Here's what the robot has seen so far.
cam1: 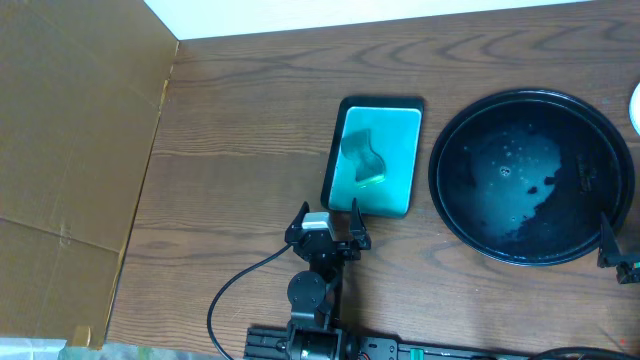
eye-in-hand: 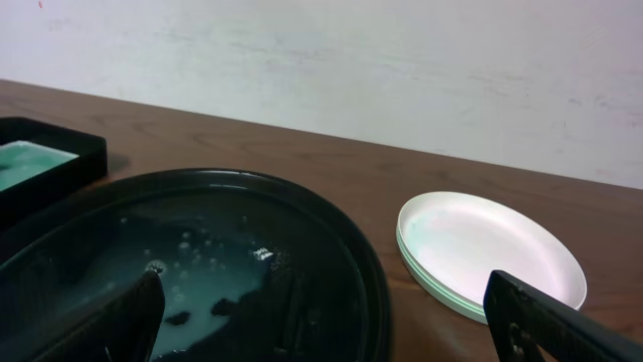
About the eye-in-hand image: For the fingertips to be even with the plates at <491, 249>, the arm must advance 23.3cm.
